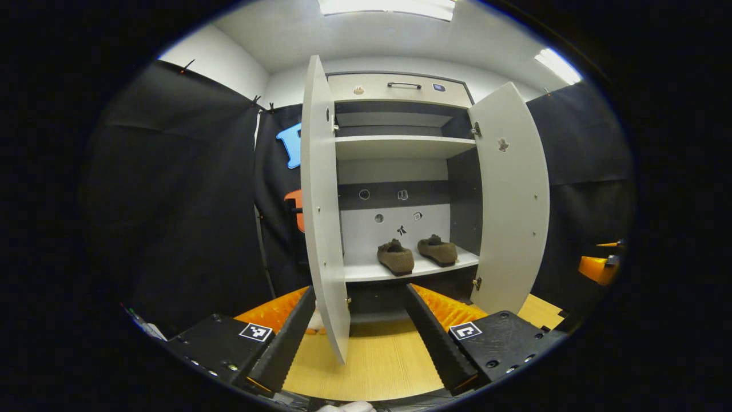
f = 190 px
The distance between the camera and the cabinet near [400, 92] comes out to 17.7 inches.
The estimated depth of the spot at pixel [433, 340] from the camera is 2.8 inches.
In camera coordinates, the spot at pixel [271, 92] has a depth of 47.4 inches.
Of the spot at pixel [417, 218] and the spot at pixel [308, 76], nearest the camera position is the spot at pixel [308, 76].
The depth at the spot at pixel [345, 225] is 28.7 inches.
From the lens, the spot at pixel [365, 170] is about 28.4 inches away.
